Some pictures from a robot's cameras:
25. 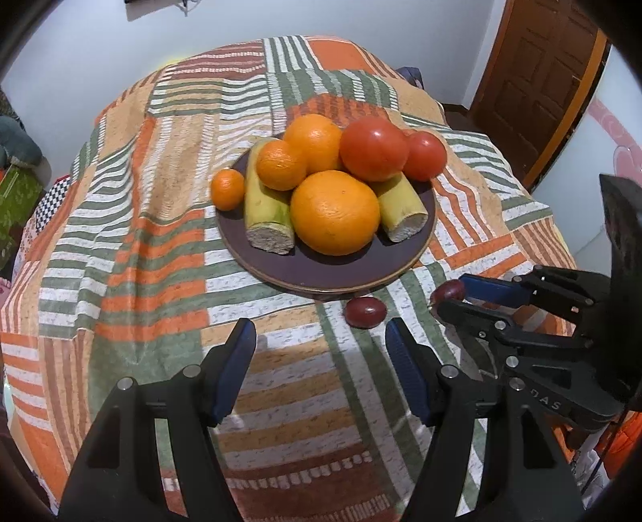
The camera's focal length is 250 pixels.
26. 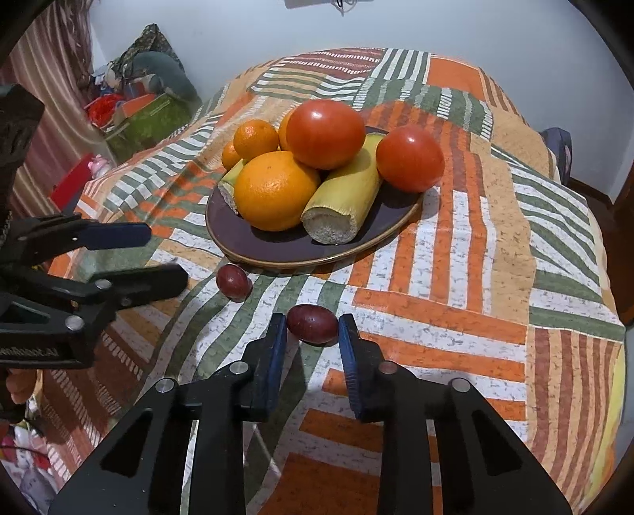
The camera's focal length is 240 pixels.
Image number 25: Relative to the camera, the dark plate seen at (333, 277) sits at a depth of 17 centimeters.
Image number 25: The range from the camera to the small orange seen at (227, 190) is 17 centimeters.
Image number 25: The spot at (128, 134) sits 25 centimeters from the camera.
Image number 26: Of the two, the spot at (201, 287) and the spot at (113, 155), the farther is the spot at (113, 155).
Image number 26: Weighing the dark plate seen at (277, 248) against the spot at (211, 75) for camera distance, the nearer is the dark plate seen at (277, 248).
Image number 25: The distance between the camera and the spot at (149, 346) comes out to 15 centimeters.
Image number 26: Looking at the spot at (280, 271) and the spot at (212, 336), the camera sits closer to the spot at (212, 336).
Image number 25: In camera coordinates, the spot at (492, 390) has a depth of 6 centimeters.
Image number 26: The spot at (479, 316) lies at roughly 11 centimeters from the camera.
